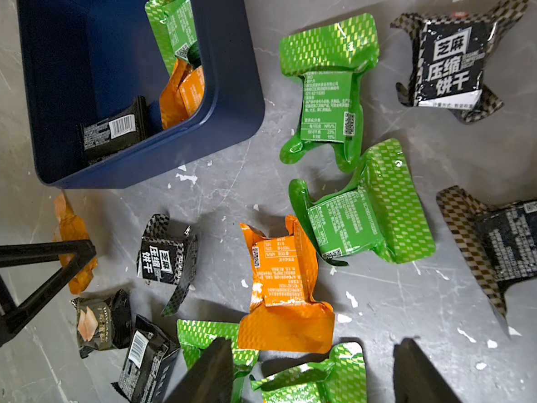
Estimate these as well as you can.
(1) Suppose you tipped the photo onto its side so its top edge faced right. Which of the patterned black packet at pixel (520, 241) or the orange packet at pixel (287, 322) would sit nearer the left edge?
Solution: the orange packet
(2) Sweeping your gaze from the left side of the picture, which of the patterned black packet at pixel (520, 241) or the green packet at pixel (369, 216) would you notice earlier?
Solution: the green packet
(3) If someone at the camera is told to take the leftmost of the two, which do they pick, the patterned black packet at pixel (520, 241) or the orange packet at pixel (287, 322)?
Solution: the orange packet
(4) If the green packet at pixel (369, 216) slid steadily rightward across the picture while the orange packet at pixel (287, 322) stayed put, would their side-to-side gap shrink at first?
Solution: no
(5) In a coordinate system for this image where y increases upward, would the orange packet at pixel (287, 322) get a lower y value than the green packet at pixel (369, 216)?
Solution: yes
